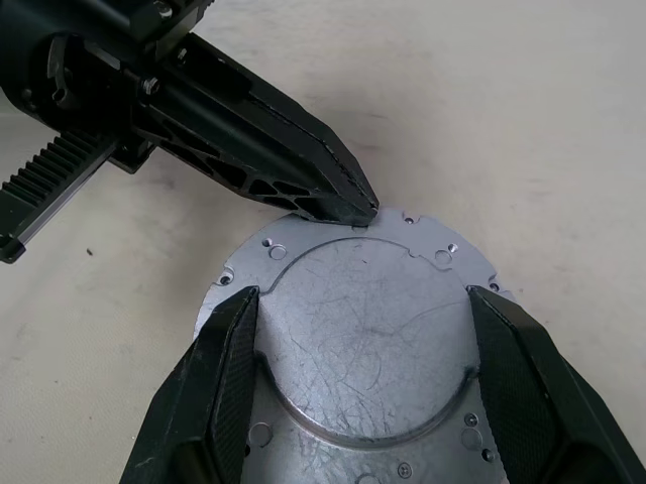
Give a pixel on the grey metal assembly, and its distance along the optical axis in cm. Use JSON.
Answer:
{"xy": [363, 334], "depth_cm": 10.0}

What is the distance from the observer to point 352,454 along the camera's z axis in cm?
8.7

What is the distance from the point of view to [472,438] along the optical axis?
0.292ft

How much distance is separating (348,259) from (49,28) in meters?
0.089

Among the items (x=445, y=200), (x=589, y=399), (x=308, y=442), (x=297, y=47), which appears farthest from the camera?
(x=297, y=47)

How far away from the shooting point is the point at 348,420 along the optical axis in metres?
0.090

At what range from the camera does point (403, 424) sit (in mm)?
89

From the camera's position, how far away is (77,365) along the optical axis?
0.126 m

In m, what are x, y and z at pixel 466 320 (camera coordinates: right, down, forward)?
(0.038, 0.020, 0.102)

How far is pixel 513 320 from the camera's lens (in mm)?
85

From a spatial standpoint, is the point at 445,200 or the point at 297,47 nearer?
the point at 445,200

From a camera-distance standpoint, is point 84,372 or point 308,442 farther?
point 84,372

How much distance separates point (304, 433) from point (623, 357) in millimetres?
107

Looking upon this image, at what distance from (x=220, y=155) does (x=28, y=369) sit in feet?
0.305

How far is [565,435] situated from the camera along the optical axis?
0.203ft

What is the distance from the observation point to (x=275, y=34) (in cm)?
21.7

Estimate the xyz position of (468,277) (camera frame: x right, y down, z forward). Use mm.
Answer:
(42, 10, 111)

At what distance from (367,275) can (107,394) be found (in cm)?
8.8
